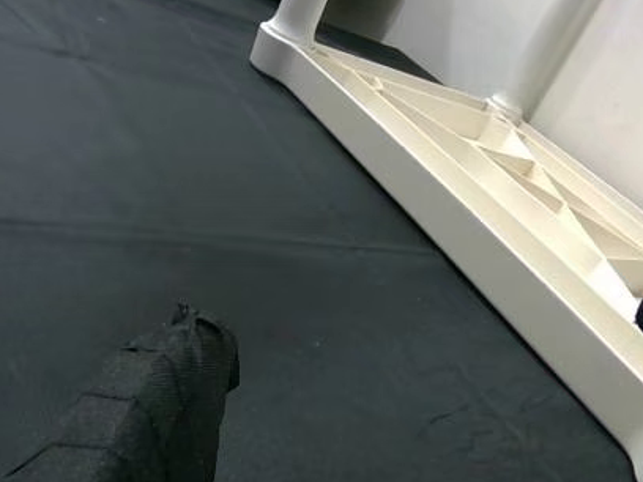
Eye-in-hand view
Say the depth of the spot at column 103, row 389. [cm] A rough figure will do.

8

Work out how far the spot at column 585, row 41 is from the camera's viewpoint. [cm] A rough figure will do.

80

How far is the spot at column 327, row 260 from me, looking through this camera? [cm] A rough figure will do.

38

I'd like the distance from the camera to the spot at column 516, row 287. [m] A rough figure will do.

0.40

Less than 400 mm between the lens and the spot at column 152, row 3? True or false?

False

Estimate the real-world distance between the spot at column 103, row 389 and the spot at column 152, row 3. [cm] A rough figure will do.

62

